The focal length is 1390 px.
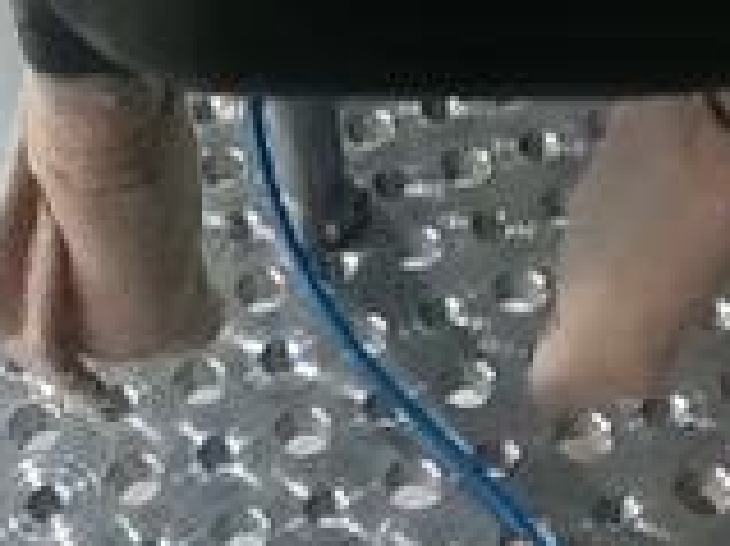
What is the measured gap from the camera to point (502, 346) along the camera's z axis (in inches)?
9.23

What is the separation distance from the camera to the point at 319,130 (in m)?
0.228

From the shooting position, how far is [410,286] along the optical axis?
0.792ft

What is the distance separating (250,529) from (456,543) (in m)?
0.032

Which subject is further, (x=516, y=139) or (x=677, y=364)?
(x=516, y=139)

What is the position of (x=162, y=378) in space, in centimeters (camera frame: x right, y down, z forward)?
(-3.4, 1.8, 23.4)

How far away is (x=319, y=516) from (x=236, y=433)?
2.0cm

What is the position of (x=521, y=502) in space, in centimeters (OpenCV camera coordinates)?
(2.4, 3.6, 22.0)

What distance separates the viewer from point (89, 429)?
230 millimetres

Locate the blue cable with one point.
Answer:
[420,410]

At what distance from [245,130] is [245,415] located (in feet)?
0.194

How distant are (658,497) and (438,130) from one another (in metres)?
0.080

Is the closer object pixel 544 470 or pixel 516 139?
pixel 544 470

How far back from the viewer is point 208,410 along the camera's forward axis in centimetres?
23.0

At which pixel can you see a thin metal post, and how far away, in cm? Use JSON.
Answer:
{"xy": [309, 167], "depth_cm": 23.6}

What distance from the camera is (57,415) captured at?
23.1 cm

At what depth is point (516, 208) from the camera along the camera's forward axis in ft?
0.819

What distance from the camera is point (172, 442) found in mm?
228
